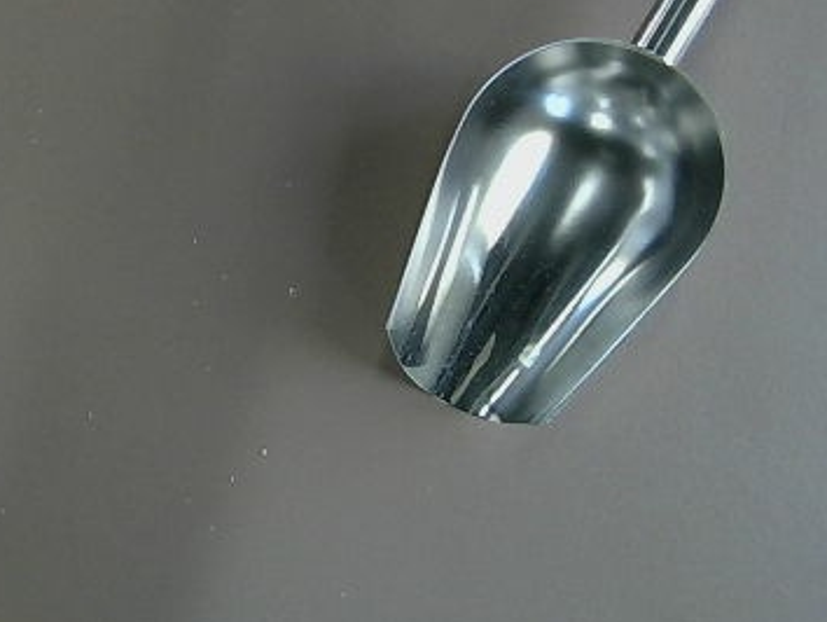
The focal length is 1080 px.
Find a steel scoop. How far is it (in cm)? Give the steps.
Position in the image: (561, 232)
Endpoints: (515, 61), (724, 166)
Apparent span = √((724 - 515)² + (166 - 61)²) = 234 px
Actual span ≈ 8.3 cm
Distance = focal length × actual span / apparent span = 1080 × 8.3 / 234 = 38.3 cm
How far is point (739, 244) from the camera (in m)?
0.427
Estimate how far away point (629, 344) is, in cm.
42.5
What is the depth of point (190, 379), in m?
0.429
